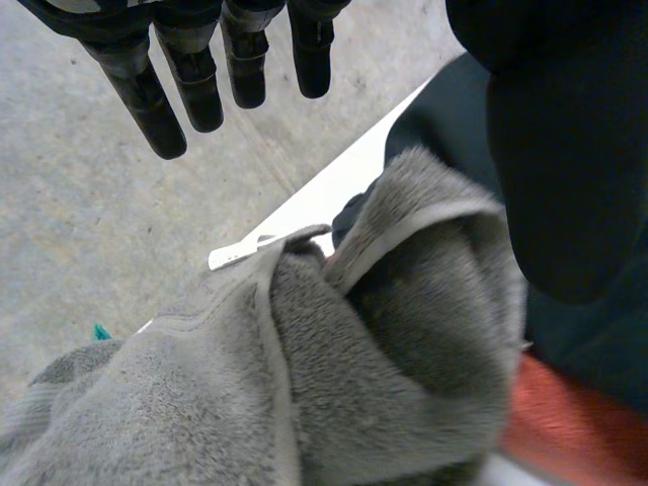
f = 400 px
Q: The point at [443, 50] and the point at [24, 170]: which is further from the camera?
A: The point at [443, 50].
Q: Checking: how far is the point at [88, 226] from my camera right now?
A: 52.7cm.
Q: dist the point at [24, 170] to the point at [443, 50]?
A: 71.8cm.
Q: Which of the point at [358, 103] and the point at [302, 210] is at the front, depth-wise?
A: The point at [302, 210].
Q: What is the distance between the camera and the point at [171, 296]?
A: 59.0cm.
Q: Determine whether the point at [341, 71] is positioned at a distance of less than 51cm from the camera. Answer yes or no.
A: No.
